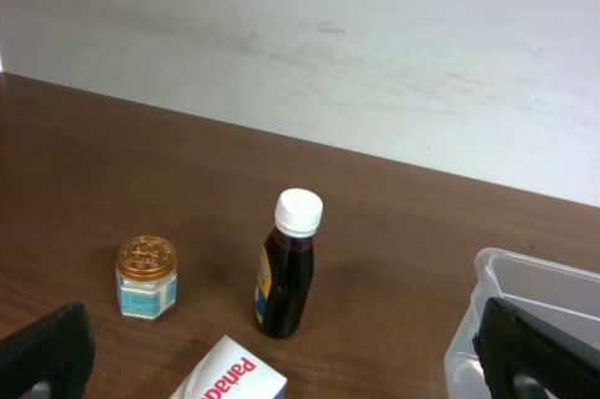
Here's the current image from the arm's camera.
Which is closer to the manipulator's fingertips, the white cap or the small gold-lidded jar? the white cap
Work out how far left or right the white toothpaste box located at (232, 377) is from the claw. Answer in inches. left: 1.3 inches
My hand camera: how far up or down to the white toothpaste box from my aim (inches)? down: 5.3 inches
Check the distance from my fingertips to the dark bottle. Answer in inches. approx. 6.7 inches
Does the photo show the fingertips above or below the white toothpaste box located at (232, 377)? above
